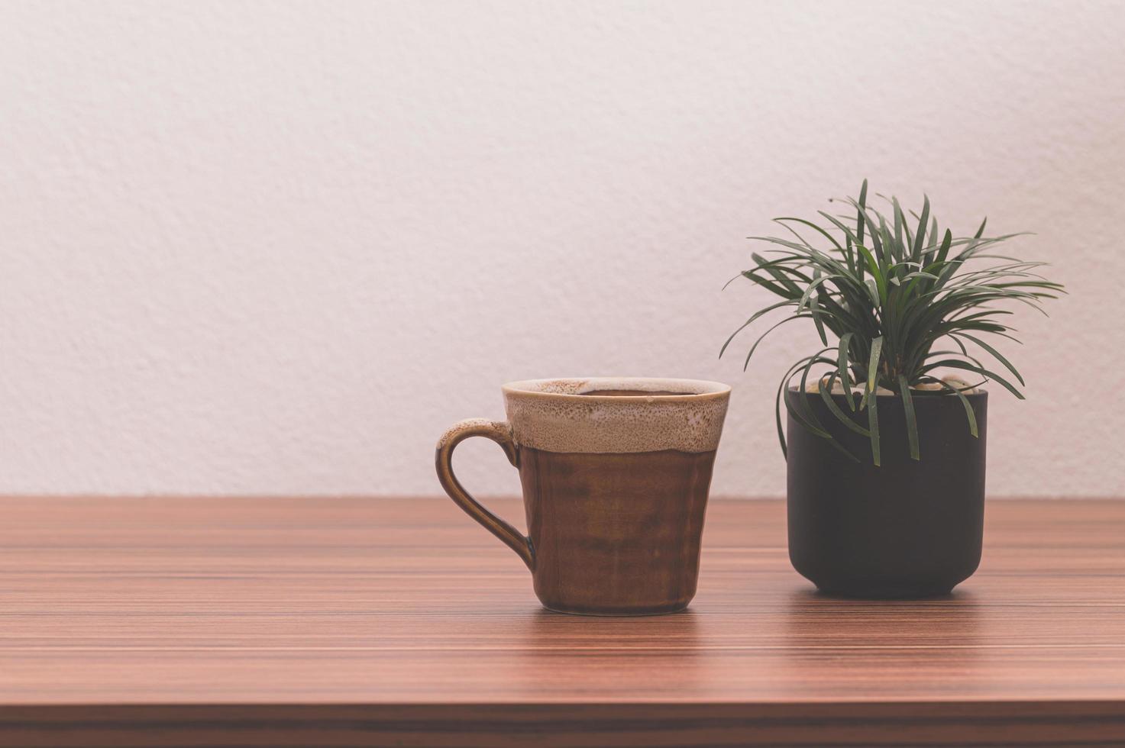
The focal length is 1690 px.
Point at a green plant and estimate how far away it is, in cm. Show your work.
Pixel: (891, 308)
Edge pixels: (722, 346), (1063, 291)
Size in pixels = sqrt((1063 - 722)^2 + (346 - 291)^2) = 345 px
Actual size ≈ 14.2 cm
Depth = focal length * actual size / size in pixels = 1690 * 14.2 / 345 = 69.6 cm
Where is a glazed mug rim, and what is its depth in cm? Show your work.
Pixel: (620, 384)
Edge pixels: (501, 388), (728, 391)
Size in pixels = sqrt((728 - 501)^2 + (391 - 388)^2) = 227 px
Actual size ≈ 9.4 cm
Depth = focal length * actual size / size in pixels = 1690 * 9.4 / 227 = 70.0 cm
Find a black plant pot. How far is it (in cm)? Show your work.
Pixel: (887, 500)
Edge pixels: (793, 567), (987, 418)
Size in pixels = sqrt((987 - 793)^2 + (567 - 418)^2) = 245 px
Actual size ≈ 10.0 cm
Depth = focal length * actual size / size in pixels = 1690 * 10.0 / 245 = 69.0 cm
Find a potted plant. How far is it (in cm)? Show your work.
Pixel: (889, 391)
Edge pixels: (882, 596), (896, 201)
Size in pixels = sqrt((896 - 882)^2 + (596 - 201)^2) = 395 px
Actual size ≈ 16.2 cm
Depth = focal length * actual size / size in pixels = 1690 * 16.2 / 395 = 69.3 cm
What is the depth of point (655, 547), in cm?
65.8
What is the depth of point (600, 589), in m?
0.658
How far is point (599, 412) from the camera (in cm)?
65.0
